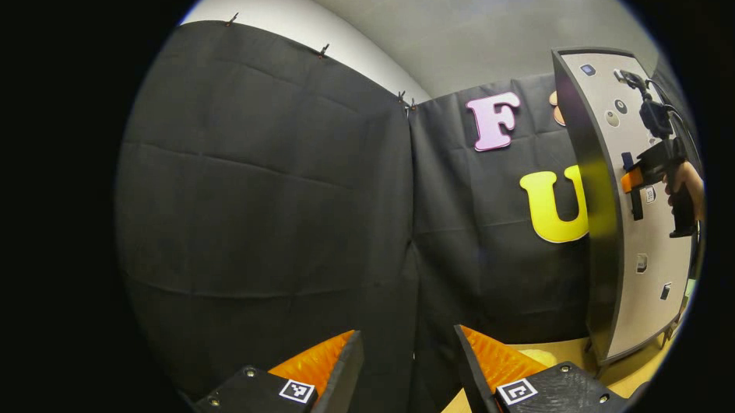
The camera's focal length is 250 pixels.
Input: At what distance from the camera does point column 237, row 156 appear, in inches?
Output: 27.6 in
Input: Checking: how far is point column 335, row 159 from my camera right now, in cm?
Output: 98.3 cm
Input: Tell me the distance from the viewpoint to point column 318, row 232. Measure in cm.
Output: 85.9 cm
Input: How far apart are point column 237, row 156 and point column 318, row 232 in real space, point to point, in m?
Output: 0.407 m
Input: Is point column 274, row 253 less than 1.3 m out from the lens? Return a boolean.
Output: true
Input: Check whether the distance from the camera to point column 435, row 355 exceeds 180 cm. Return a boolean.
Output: false
